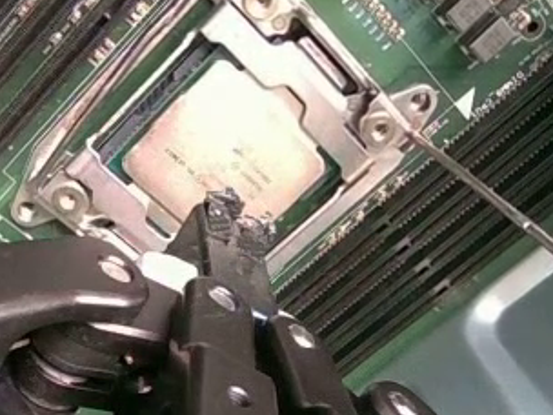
camera range to the spot at pixel <144, 403> - 0.110 m
camera range to the spot at pixel <466, 357> - 0.221 m
the spot at pixel <399, 341> distance from lens - 0.234 m
Distance (the spot at pixel <144, 403>, the spot at pixel <399, 341>) - 0.138 m
less depth (the spot at pixel <524, 312> vs the spot at pixel <377, 39>) - the spot at pixel <377, 39>
